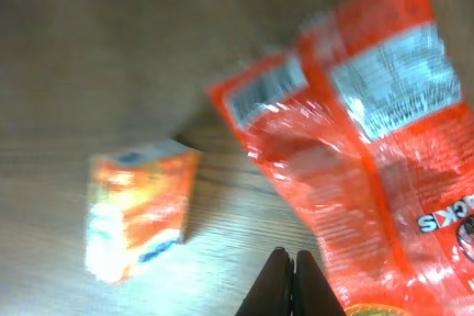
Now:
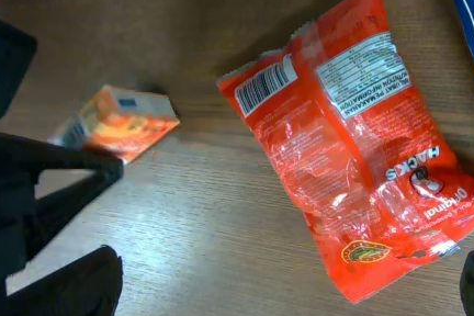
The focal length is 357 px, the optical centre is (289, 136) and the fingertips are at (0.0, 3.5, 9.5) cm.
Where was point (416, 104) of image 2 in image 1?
[468, 127]
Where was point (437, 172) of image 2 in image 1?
out of view
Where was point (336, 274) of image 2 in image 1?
out of view
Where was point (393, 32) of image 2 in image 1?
[439, 27]
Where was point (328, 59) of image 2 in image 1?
[349, 58]
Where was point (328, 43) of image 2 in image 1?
[349, 36]
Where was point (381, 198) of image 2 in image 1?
[408, 252]
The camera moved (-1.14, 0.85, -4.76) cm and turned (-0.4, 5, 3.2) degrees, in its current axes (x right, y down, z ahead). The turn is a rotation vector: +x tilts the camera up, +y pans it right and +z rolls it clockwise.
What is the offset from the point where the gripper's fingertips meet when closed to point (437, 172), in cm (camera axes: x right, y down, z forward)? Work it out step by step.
Match in image 1: out of view, so can't triangulate
Depth ≈ 17.5 cm
Right of the camera = (x - centre x) * depth / focal length = (437 - 289) * 17.5 / 357 = 7.3 cm
Down from the camera = (y - centre y) * depth / focal length = (172 - 136) * 17.5 / 357 = 1.8 cm
Offset = (right, down, depth) - fingertips = (7.3, 1.8, 17.5) - (0.0, 3.5, 9.5) = (7.3, -1.7, 8.0) cm
Between the fingers? no
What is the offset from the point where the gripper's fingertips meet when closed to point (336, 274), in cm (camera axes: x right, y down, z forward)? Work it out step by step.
Match in image 1: out of view, so can't triangulate
Depth ≈ 21.3 cm
Right of the camera = (x - centre x) * depth / focal length = (336 - 289) * 21.3 / 357 = 2.8 cm
Down from the camera = (y - centre y) * depth / focal length = (274 - 136) * 21.3 / 357 = 8.2 cm
Offset = (right, down, depth) - fingertips = (2.8, 8.2, 21.3) - (0.0, 3.5, 9.5) = (2.8, 4.7, 11.8) cm
Between the fingers? no
